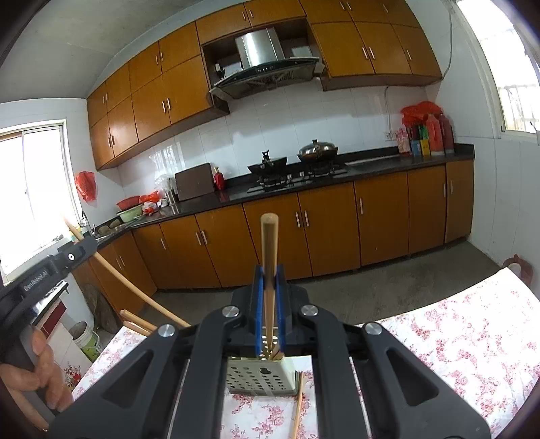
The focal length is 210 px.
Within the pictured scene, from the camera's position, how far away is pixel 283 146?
1.75 metres

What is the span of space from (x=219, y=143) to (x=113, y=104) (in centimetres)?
128.9

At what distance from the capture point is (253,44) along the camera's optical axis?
47.18 inches

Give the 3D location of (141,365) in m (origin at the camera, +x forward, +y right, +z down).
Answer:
(0.048, -0.044, 0.050)

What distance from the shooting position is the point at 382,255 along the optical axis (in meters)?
1.38

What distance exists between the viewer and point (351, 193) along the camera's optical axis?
4.133 ft

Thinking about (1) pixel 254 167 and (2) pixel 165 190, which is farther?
(2) pixel 165 190

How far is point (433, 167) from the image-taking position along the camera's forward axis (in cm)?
109.5

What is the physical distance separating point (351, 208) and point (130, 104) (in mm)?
2123

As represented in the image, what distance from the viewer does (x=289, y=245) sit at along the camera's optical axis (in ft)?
4.72

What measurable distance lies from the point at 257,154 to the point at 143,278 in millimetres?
1571

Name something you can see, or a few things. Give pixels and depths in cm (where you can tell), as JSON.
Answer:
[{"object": "floral cloth", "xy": [456, 338]}, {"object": "upright chopstick", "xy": [269, 243], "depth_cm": 10.1}]

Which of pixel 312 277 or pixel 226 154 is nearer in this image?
pixel 312 277

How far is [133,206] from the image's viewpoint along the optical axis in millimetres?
1889

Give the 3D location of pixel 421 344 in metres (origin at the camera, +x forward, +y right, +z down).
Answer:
(0.262, 0.293, 0.238)

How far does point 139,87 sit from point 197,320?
2094mm

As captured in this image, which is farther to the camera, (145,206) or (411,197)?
(145,206)

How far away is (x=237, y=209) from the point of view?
1397 mm
